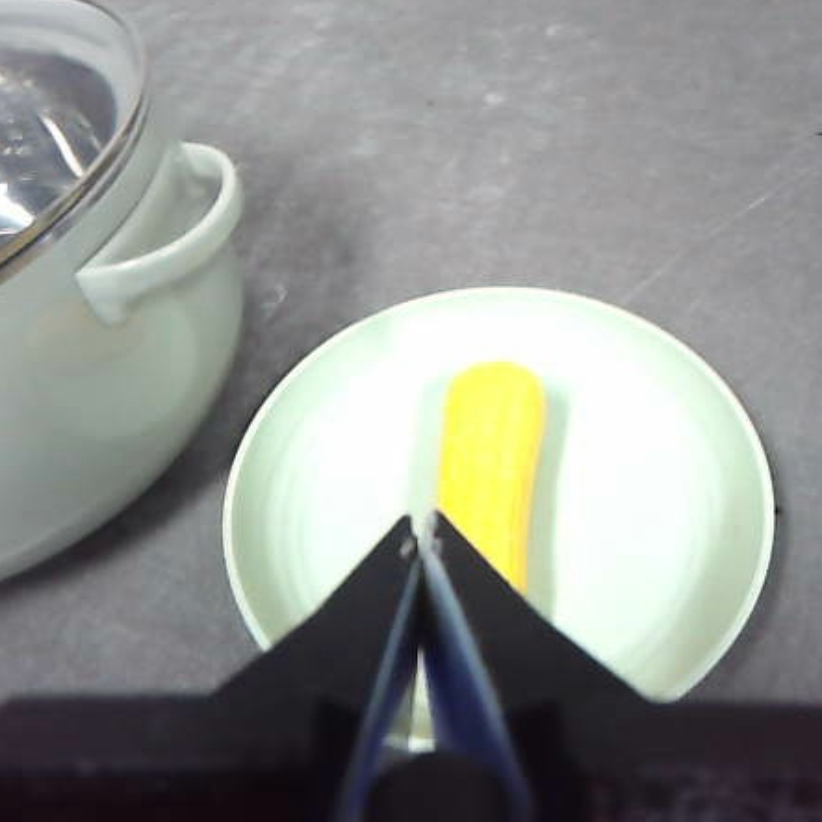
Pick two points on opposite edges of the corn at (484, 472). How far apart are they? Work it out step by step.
True size ≈ 3.5 cm
Endpoints: (439, 467), (535, 479)
Size in pixels = √((535 - 439)² + (479 - 467)²) = 97 px
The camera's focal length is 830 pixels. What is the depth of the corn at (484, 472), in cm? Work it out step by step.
Depth = focal length · true size / size in pixels = 830 · 3.5 / 97 = 29.9 cm
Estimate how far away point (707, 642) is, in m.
0.268
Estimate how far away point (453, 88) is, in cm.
52.9
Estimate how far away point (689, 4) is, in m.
0.559
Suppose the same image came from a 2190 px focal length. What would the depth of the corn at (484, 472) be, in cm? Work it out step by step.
Depth = focal length · true size / size in pixels = 2190 · 3.5 / 97 = 79.0 cm
